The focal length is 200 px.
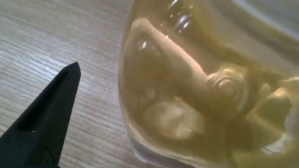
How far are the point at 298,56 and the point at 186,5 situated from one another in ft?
0.43

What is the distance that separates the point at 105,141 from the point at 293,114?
0.573 ft

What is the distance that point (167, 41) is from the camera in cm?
20.7

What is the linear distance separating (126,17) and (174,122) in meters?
0.12

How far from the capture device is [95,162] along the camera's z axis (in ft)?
0.56

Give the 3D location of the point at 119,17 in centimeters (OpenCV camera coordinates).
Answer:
(-3.4, -7.3, 21.9)

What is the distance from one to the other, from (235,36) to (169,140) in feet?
0.44

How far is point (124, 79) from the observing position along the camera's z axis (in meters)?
0.20

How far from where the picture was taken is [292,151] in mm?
180

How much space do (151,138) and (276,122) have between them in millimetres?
115

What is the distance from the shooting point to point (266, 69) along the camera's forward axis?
207mm

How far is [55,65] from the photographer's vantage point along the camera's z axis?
0.20m

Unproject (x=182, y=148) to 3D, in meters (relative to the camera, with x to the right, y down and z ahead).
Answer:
(0.028, 0.054, 0.173)

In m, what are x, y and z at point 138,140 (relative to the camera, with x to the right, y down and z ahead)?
(-0.010, 0.050, 0.178)

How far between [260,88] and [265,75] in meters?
0.02

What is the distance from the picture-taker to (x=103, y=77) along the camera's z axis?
19.7 centimetres

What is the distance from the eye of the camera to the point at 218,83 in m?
0.19

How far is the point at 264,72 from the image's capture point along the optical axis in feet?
0.67
